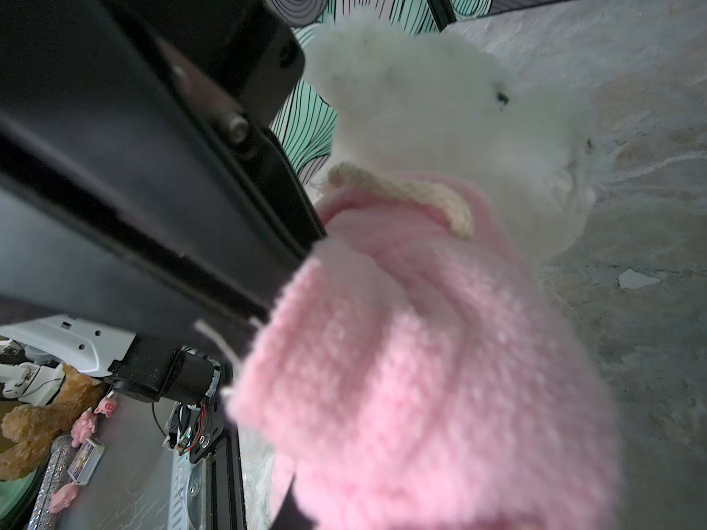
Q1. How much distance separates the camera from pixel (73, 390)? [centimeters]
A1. 69.3

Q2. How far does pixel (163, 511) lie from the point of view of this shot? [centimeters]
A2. 39.5

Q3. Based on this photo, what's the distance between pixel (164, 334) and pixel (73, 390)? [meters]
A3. 0.929

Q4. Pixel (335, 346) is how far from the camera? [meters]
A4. 0.048

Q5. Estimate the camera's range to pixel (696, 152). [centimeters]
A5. 23.2

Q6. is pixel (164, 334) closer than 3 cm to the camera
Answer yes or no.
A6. no

